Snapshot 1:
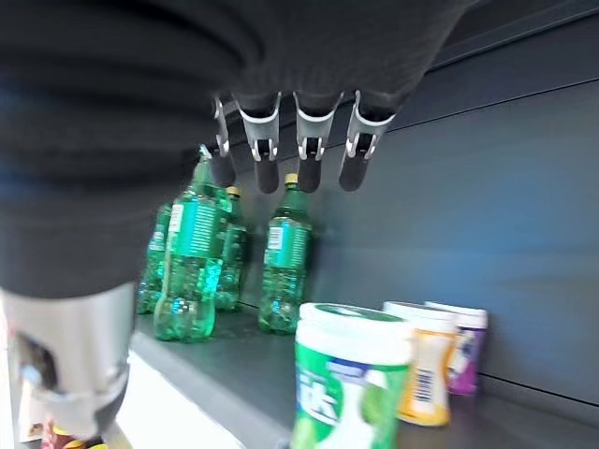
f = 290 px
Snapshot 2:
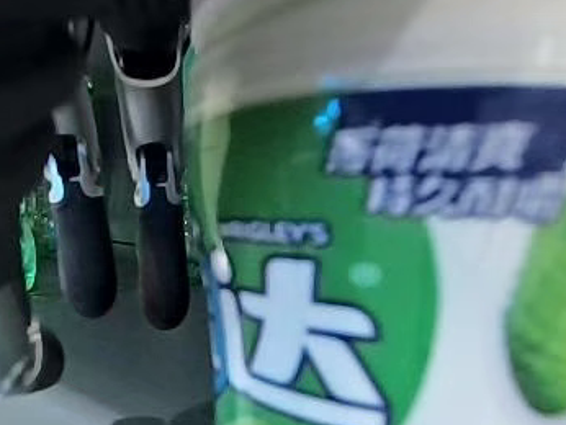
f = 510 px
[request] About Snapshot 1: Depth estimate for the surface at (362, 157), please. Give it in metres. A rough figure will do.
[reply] 0.17m
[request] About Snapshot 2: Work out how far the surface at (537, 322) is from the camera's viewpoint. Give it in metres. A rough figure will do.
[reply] 0.06m
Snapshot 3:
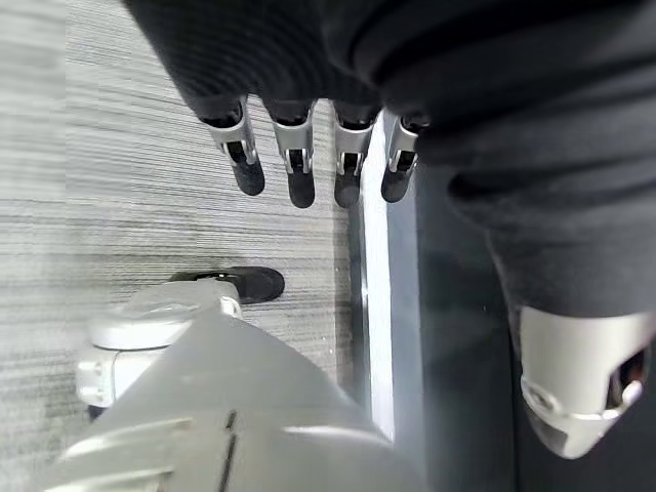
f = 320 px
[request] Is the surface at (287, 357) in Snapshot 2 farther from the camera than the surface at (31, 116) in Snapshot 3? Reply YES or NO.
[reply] NO
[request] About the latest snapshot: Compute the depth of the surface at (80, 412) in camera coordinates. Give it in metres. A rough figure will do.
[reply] 0.46m
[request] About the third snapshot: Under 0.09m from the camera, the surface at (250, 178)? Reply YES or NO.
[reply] NO
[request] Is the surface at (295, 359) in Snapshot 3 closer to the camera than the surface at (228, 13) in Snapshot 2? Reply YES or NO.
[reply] NO
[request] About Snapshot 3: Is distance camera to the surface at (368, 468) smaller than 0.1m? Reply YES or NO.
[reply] YES
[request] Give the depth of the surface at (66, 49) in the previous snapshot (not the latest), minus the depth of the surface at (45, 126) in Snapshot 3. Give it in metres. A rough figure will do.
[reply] -0.39m
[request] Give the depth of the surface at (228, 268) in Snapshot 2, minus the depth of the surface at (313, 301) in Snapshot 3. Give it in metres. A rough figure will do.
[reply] -0.55m
